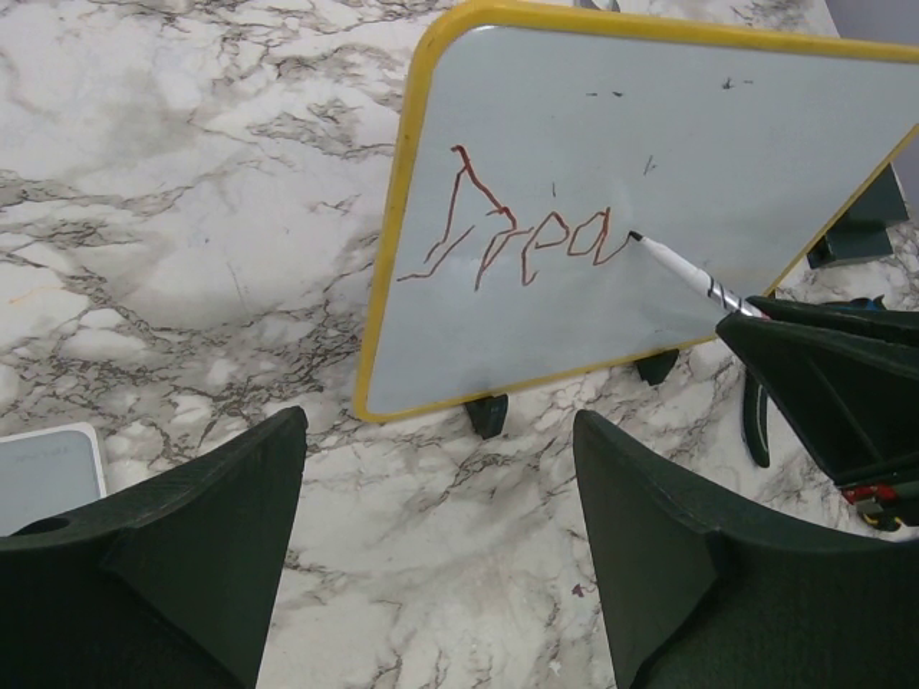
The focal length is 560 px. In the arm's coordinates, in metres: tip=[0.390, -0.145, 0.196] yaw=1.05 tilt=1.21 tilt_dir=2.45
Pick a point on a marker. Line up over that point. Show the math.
Marker: pixel (694, 276)
Spot straight below the gripper: (316, 475)
Offset right in the image ≈ 0.136 m
Offset up in the image ≈ 0.081 m
Image right, in the arm's axes = (cos(yaw), sin(yaw)) = (cos(1.05), sin(1.05)) = (0.498, 0.867)
Image up, in the arm's axes = (-sin(yaw), cos(yaw)) = (-0.867, 0.498)
Move = offset right × image right + offset up × image up = 0.136 × (0.498, 0.867) + 0.081 × (-0.867, 0.498) = (-0.002, 0.158) m
Target = tip + move = (0.390, -0.145) + (-0.002, 0.158) = (0.388, 0.013) m
Length of the move = √((-0.002)² + 0.158²) = 0.158 m
Already lined up (within 0.02 m)? 0.158 ≥ 0.02, so no
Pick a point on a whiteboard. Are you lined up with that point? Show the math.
Whiteboard: pixel (563, 129)
Spot straight below the gripper: (316, 475)
Offset right in the image ≈ 0.042 m
Offset up in the image ≈ 0.103 m
Image right, in the arm's axes = (cos(yaw), sin(yaw)) = (cos(1.05), sin(1.05)) = (0.498, 0.867)
Image up, in the arm's axes = (-sin(yaw), cos(yaw)) = (-0.867, 0.498)
Move = offset right × image right + offset up × image up = 0.042 × (0.498, 0.867) + 0.103 × (-0.867, 0.498) = (-0.068, 0.088) m
Target = tip + move = (0.390, -0.145) + (-0.068, 0.088) = (0.322, -0.057) m
Length of the move = √((-0.068)² + 0.088²) = 0.111 m
Lined up (within 0.02 m)? 0.111 ≥ 0.02, so no
